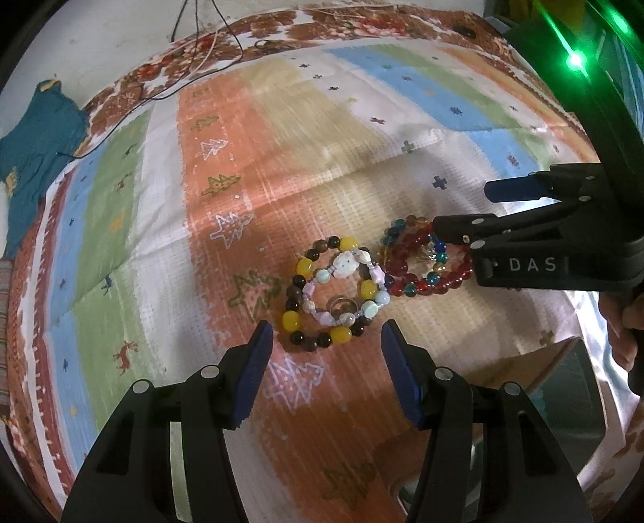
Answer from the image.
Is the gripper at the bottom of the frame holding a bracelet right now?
No, its jaws are open and empty.
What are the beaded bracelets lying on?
A striped cloth with star prints
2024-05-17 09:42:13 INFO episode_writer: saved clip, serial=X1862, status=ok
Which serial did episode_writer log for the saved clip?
X1862
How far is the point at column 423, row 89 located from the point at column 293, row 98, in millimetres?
209
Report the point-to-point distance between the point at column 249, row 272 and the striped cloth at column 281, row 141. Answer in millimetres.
159
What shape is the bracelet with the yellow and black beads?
It forms a round ring.
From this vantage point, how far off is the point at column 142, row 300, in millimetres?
172
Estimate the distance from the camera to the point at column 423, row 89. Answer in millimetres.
303
